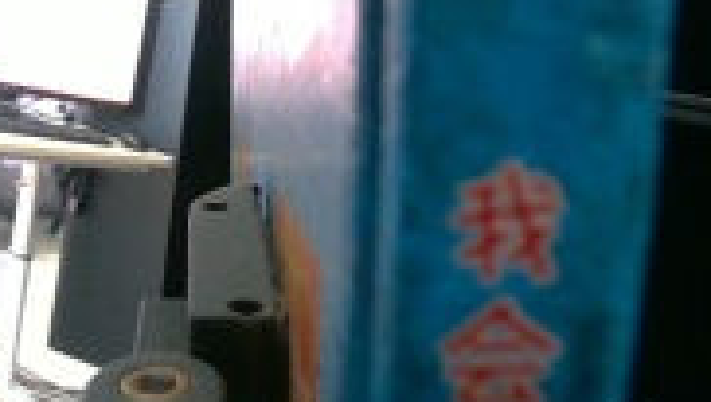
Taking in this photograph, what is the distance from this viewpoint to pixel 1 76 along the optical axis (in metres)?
1.969

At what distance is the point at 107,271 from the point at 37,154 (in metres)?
0.525

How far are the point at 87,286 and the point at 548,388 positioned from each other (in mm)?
2243

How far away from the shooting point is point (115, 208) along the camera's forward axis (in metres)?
2.097

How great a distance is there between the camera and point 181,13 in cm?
205.8

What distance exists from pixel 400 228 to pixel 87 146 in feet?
6.225

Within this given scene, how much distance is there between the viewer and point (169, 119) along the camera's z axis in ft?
6.677

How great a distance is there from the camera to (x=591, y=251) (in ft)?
0.165

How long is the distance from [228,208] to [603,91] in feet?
0.280

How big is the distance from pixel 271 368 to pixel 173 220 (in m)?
1.859

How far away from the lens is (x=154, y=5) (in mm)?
2105

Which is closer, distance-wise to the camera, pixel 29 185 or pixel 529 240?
pixel 529 240

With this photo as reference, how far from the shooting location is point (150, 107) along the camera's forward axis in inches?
82.11

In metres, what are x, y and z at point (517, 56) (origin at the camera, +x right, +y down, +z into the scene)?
(0.009, -0.008, 0.049)

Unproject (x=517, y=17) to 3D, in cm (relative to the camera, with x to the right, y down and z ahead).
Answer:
(0.9, -1.0, 4.8)

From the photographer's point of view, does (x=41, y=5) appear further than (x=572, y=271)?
Yes

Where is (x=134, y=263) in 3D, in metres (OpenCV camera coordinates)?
(-0.550, 0.154, 2.055)

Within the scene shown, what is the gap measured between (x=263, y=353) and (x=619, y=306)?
46 millimetres

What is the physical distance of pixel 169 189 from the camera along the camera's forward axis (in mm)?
1977

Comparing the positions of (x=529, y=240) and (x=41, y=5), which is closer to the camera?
(x=529, y=240)

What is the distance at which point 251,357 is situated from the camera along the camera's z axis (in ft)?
0.289
